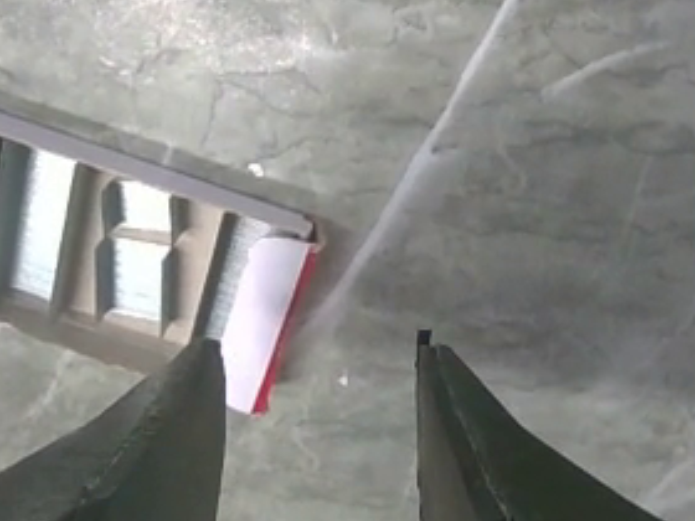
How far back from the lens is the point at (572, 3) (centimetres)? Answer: roughly 14.7 centimetres
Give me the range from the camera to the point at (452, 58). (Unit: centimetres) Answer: roughly 15.3 centimetres
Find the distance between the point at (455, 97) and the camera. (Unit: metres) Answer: roughly 0.156 metres
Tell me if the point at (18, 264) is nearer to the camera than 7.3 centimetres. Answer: no
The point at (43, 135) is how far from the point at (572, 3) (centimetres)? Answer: roughly 9.1 centimetres
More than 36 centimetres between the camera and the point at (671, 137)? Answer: no
